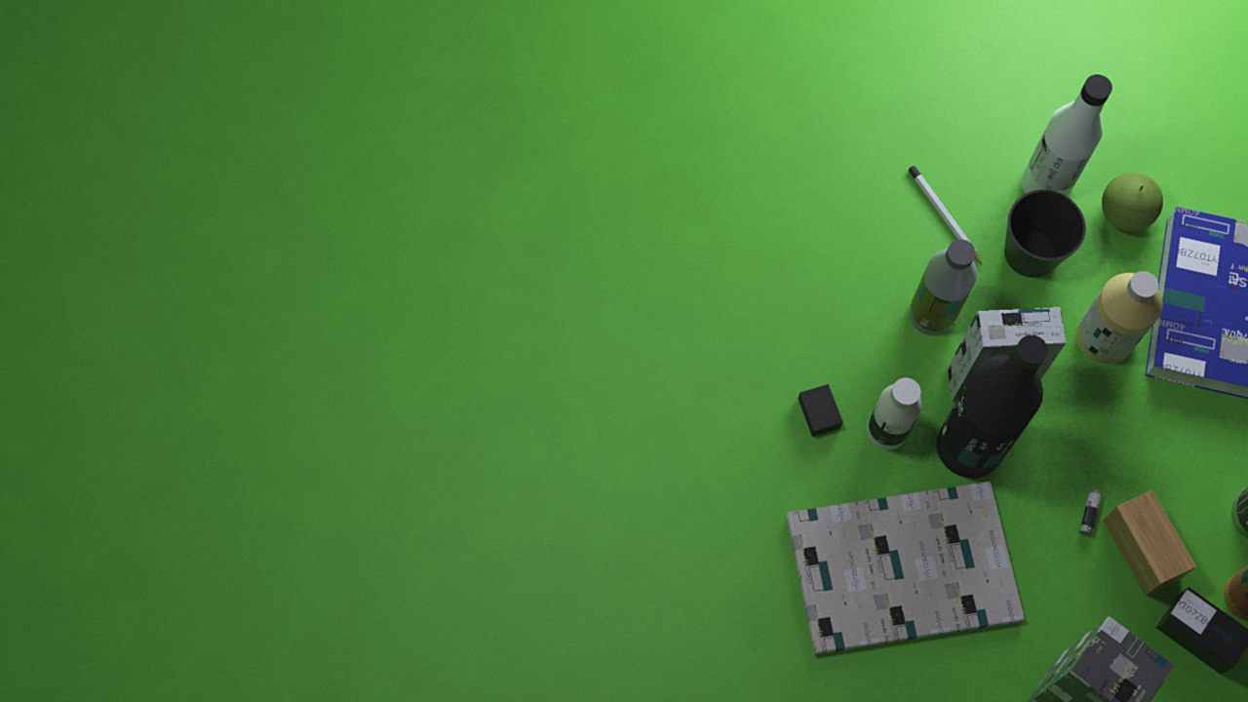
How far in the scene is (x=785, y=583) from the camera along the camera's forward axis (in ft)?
6.272

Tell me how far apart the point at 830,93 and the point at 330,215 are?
622 mm

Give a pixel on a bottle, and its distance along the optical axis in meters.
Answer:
[895,414], 1.876 meters

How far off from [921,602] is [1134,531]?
240 mm

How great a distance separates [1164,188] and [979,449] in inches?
18.15

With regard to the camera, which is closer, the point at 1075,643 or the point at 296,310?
the point at 1075,643

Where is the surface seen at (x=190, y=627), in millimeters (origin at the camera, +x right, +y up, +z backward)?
(-466, -297, -1883)

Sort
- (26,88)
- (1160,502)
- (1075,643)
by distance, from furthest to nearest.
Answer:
(26,88), (1160,502), (1075,643)

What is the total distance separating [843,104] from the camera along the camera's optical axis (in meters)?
2.128

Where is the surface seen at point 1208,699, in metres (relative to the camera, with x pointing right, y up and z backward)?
(0.626, -0.373, -1.874)

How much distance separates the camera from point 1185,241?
2.033m

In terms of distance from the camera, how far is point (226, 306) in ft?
6.622

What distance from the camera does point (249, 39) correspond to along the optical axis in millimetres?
2147

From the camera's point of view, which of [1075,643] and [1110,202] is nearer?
[1075,643]

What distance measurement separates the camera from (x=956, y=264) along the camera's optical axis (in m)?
1.866

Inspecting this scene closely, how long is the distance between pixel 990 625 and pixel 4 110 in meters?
1.300

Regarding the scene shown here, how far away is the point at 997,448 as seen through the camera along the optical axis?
6.107ft

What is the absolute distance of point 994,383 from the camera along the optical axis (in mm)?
1763
